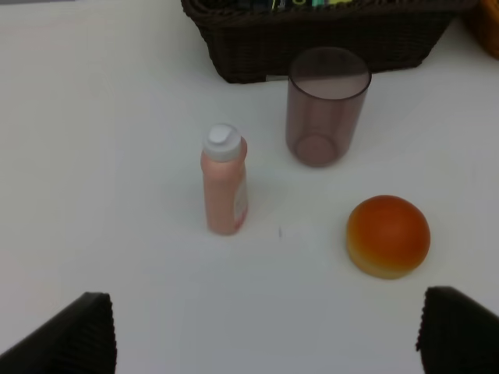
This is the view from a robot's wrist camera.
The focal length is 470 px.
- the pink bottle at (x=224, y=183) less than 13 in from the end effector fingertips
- Yes.
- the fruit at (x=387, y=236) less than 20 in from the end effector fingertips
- Yes.
